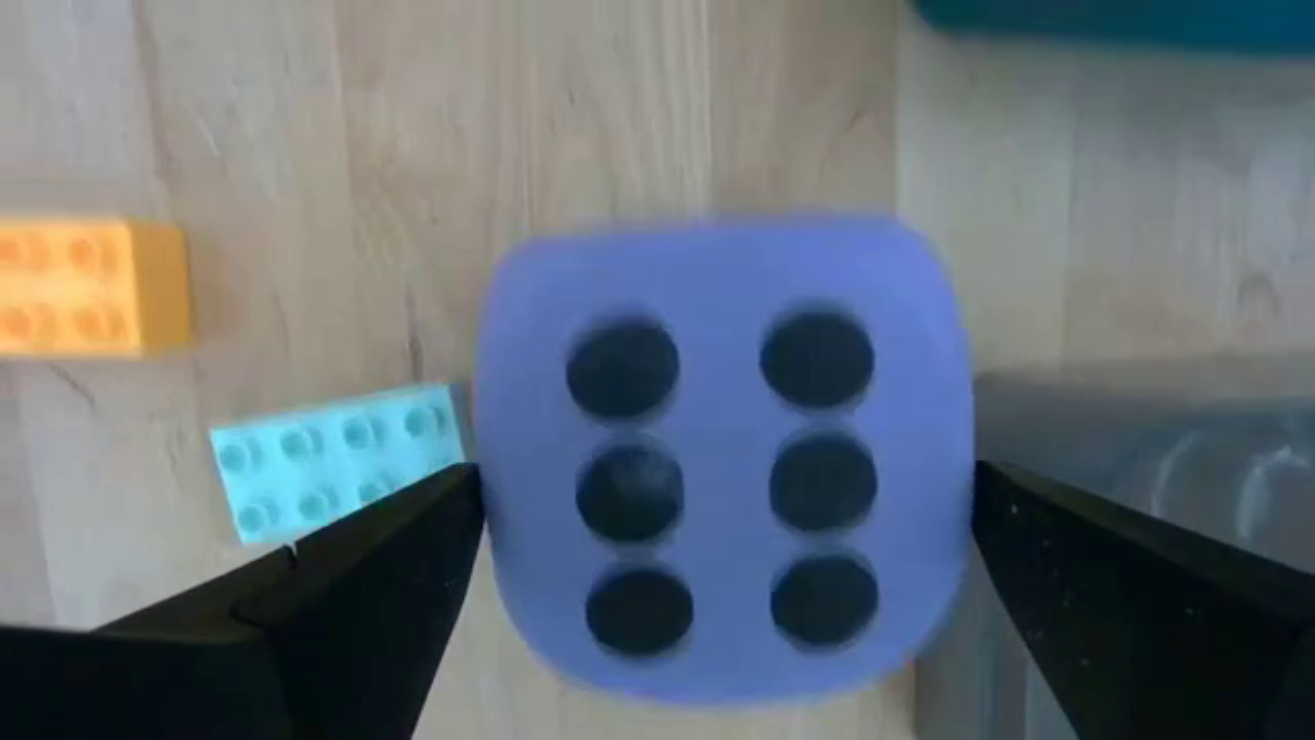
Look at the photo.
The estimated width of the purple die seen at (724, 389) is 73 mm.
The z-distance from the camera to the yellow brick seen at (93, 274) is 151 mm.
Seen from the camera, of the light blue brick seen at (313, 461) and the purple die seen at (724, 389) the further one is the light blue brick.
